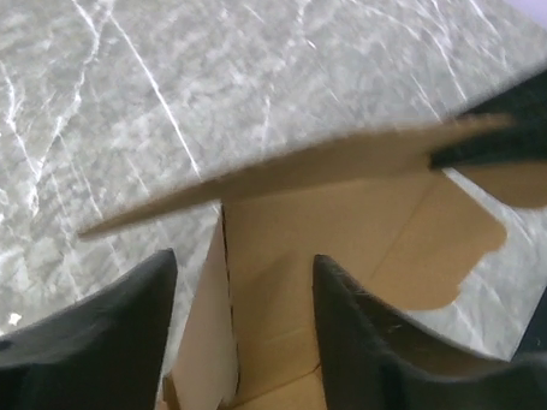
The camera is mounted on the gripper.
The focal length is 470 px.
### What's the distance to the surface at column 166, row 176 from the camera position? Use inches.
13.0 in

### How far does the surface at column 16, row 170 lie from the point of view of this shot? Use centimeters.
30.5 cm

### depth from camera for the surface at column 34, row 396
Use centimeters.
5.9 cm

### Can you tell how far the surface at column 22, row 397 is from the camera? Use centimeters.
5.6 cm

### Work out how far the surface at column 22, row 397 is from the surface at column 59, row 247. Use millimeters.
254 mm

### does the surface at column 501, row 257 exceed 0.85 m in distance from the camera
nope

